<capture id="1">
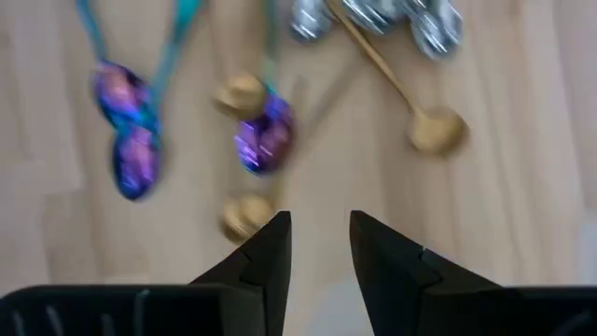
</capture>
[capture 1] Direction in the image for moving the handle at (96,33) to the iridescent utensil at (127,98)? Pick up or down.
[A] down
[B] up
A

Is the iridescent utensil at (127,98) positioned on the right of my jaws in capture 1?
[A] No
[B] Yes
A

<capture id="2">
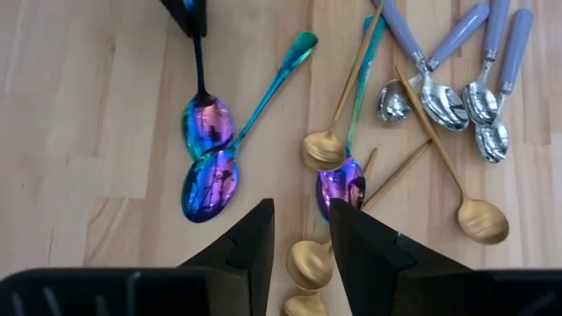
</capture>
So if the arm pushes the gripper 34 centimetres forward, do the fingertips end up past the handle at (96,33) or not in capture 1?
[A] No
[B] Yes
B

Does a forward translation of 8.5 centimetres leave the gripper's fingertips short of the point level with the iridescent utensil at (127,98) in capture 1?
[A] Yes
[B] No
A

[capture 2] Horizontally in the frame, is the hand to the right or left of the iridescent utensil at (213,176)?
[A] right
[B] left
A

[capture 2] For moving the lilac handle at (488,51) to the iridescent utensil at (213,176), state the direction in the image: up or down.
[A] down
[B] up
A

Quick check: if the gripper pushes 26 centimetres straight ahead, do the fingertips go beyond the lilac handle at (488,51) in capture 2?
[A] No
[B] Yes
B

